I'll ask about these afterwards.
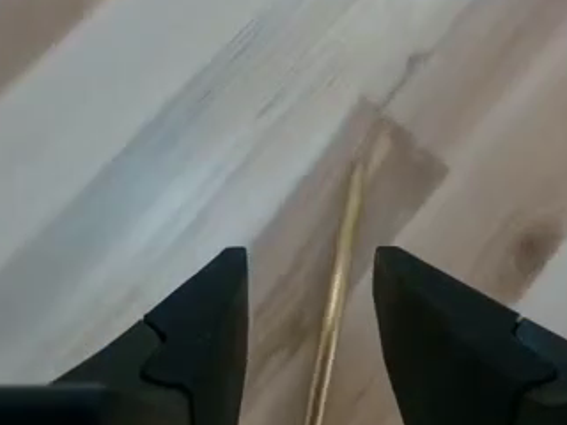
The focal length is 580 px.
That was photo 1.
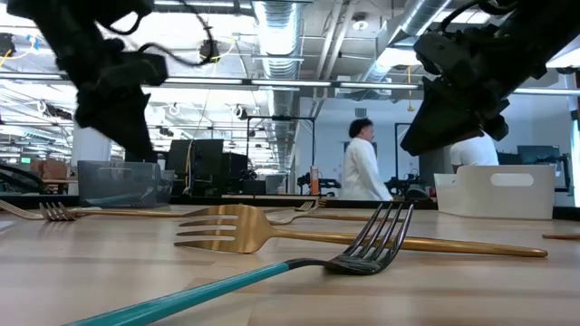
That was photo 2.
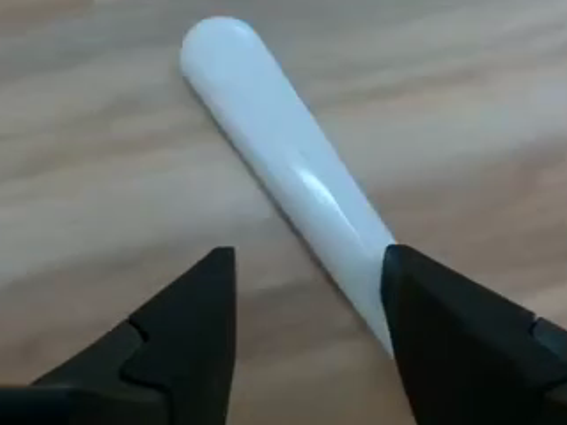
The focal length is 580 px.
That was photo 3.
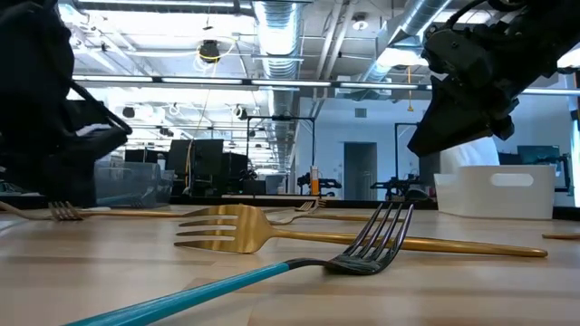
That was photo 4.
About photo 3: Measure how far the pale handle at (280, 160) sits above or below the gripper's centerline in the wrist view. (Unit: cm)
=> up by 1.9 cm
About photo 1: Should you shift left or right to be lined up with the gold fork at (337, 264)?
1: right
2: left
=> 1
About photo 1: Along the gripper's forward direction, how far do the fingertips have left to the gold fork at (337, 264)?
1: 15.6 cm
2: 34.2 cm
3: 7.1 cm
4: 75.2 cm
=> 3
